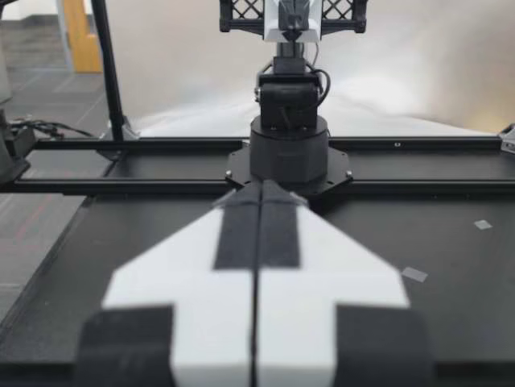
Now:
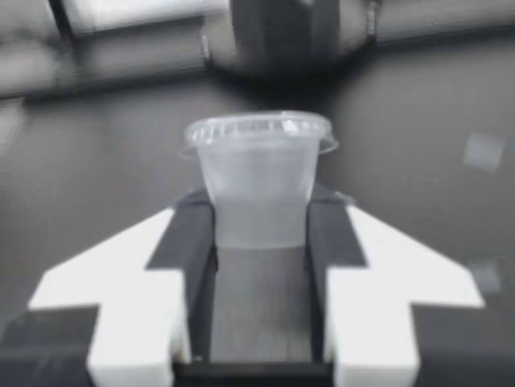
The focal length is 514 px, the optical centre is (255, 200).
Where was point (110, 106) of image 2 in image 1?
[152, 200]
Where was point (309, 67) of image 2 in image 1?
[302, 193]
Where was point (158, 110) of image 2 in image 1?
[188, 209]
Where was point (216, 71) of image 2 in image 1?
[234, 184]
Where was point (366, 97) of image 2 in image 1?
[340, 221]
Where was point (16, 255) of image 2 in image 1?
[84, 303]
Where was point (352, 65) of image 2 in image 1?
[334, 195]
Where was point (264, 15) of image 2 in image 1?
[275, 154]
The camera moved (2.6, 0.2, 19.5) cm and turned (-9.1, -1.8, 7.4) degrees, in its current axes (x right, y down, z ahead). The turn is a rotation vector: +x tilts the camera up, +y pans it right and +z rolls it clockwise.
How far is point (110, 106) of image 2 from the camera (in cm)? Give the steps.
In image 1: (152, 200)
Lens distortion: small
Corrected for the turn = (152, 200) rotated by (9.1, 1.8, -7.4) degrees = (163, 131)
Parallax in x = 163 - 110 = 53 px
Pixels from centre = 163 - 255 = -92 px
Depth = (focal length * move right - pixels from centre * move ahead) / parallax = (514 * 2.6 - (-92) * 19.5) / 53 = (1336.4 - (-1794)) / 53 = 3130.4 / 53 = 59.1 cm
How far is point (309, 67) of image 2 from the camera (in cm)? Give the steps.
In image 1: (302, 193)
Lens distortion: small
Corrected for the turn = (302, 193) rotated by (9.1, 1.8, -7.4) degrees = (313, 103)
Parallax in y = 103 - 67 = 36 px
Pixels from centre = 103 - 200 = -97 px
Depth = (focal length * move down - pixels from centre * move ahead) / parallax = (514 * 0.2 - (-97) * 19.5) / 36 = (102.8 - (-1891.5)) / 36 = 1994.3 / 36 = 55.4 cm
